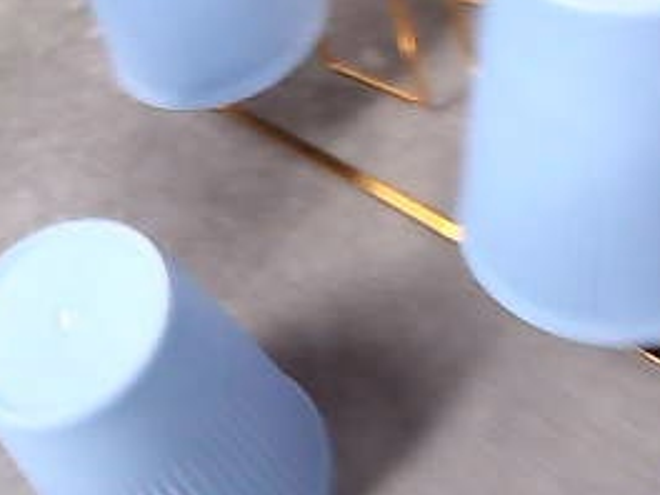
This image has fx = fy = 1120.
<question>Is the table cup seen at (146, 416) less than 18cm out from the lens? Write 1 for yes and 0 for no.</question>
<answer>0</answer>
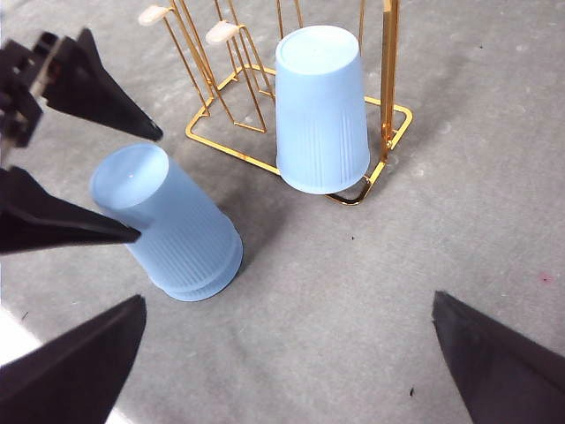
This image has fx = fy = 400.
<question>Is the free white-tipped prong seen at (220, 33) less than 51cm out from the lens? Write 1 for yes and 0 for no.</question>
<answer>1</answer>
